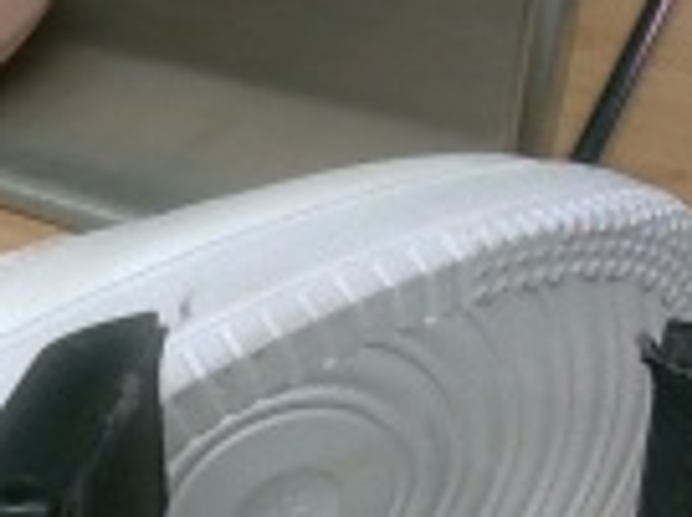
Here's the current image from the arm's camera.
Say the depth of the spot at (330, 197).
Answer: 16.4cm, roughly.
Say the depth of the spot at (515, 376).
Answer: 16.6cm, roughly.
Say the depth of the spot at (684, 432).
Answer: 9.4cm, roughly.
